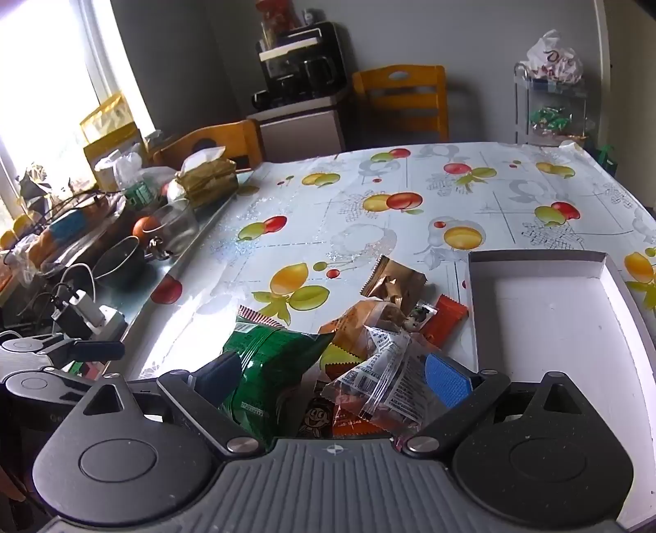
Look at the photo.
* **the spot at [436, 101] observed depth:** 45.0 in
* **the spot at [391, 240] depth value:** 16.5 in
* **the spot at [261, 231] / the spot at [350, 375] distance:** 14.2 in
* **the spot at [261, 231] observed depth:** 20.4 in
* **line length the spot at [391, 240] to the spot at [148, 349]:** 14.8 in
